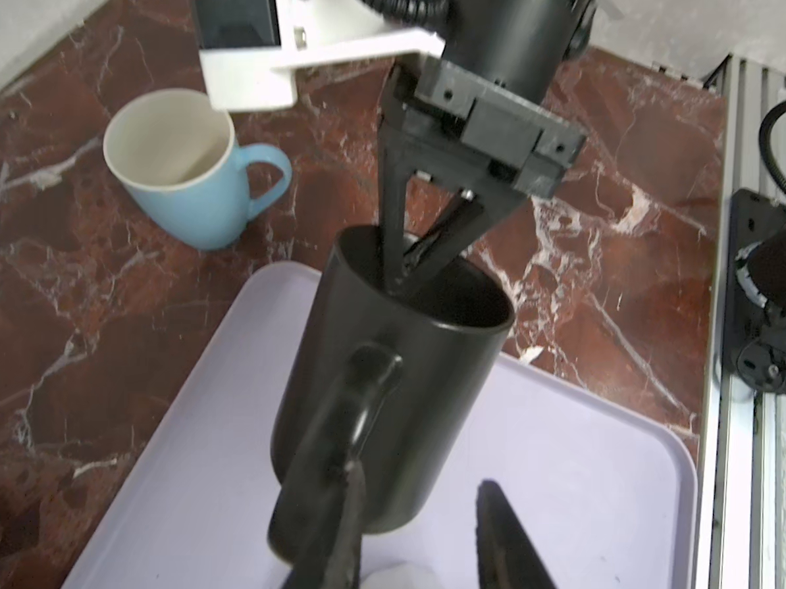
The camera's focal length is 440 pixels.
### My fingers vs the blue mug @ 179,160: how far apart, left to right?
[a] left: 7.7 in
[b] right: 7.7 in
a

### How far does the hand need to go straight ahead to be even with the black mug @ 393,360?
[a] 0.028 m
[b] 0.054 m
b

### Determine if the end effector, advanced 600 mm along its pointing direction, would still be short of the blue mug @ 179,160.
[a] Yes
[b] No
b

